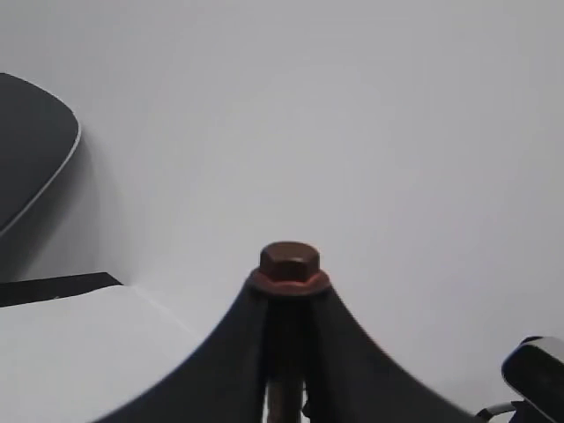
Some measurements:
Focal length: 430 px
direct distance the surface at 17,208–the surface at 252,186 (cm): 44.4
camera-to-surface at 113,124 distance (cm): 87.1
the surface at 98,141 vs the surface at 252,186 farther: surface at 98,141
